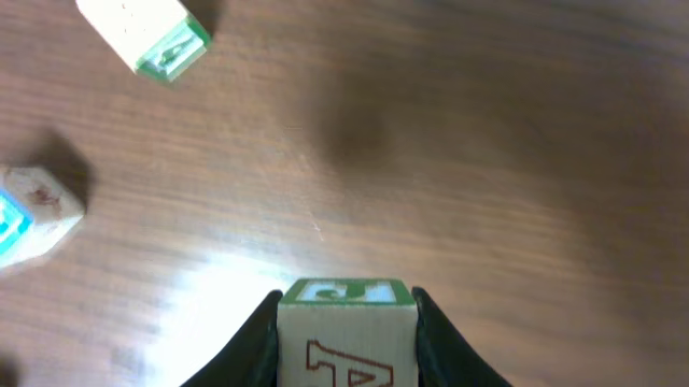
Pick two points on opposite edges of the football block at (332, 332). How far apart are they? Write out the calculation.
Real size ≈ 3.0 cm
Opposite edges: (278, 332), (415, 332)
Size in the image = 415 − 278 = 137 px
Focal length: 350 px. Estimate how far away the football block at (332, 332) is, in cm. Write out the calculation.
Distance from the camera = focal length × real size / size in the image = 350 × 3.0 / 137 = 7.7 cm
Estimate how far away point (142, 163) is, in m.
0.161
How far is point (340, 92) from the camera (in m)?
0.163
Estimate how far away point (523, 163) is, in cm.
17.0
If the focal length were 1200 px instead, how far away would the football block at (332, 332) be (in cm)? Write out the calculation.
Distance from the camera = focal length × real size / size in the image = 1200 × 3.0 / 137 = 26.3 cm
